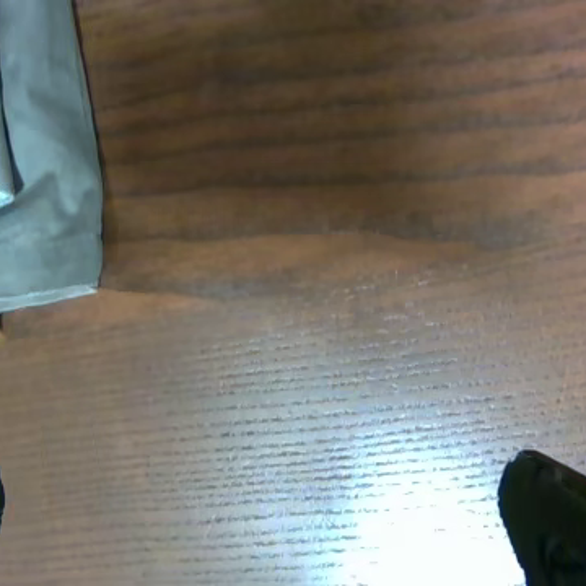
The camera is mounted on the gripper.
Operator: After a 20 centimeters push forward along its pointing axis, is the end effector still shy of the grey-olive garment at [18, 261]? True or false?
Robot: false
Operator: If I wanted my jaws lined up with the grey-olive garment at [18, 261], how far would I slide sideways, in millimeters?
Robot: 73 millimeters left
